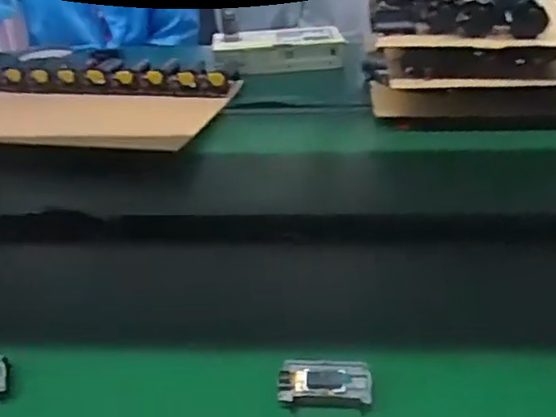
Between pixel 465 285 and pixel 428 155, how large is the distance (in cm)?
18.0

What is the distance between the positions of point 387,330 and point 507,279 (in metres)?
0.163

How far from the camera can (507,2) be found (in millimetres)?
904

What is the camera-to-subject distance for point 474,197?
79.8 centimetres

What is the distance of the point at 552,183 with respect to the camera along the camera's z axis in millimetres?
761

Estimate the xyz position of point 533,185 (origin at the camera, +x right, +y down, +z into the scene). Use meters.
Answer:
(0.318, -0.028, 0.767)

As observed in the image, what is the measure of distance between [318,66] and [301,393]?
0.748m

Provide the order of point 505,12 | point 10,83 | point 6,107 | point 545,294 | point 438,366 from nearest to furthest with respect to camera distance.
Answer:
point 438,366 < point 545,294 < point 505,12 < point 10,83 < point 6,107

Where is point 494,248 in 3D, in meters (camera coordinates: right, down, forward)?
(0.264, 0.048, 0.755)

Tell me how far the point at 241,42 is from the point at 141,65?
0.182 m

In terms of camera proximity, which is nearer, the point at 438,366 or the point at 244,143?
the point at 438,366

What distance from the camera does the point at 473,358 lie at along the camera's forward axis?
0.583 metres

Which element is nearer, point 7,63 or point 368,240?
point 368,240

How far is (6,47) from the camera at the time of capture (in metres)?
1.309

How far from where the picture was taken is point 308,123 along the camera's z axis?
953 mm

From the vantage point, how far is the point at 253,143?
95.4 cm

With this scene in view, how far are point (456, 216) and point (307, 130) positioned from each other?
282 mm

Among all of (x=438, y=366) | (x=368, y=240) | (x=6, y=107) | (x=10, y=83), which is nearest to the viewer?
(x=438, y=366)

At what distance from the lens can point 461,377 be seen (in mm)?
575

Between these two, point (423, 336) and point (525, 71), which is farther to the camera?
point (525, 71)

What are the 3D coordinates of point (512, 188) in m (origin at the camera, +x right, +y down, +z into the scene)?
(0.293, -0.026, 0.774)

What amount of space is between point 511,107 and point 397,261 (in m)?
0.295

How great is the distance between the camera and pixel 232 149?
3.122 ft
